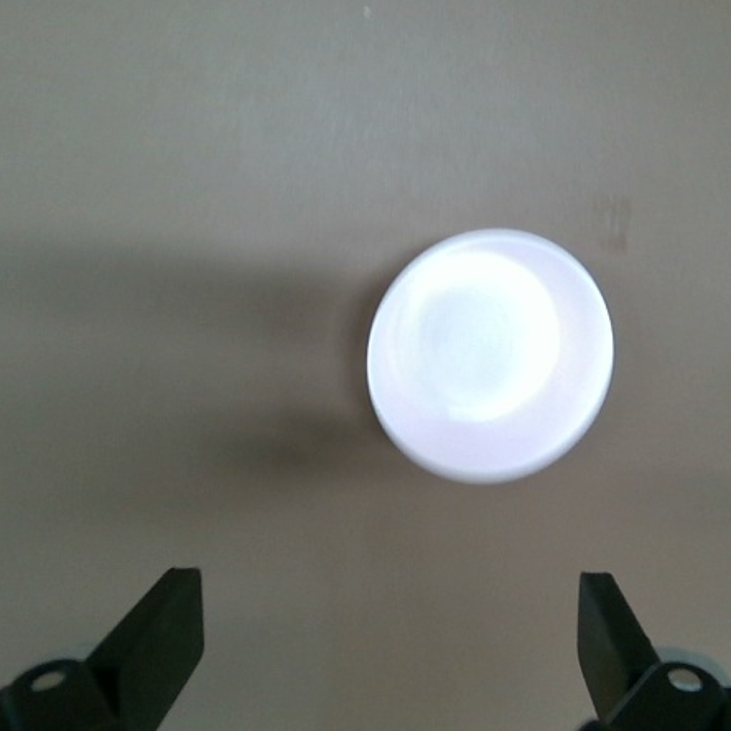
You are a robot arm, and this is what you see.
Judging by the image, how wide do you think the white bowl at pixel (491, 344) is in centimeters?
12.5
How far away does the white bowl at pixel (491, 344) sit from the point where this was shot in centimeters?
33.6
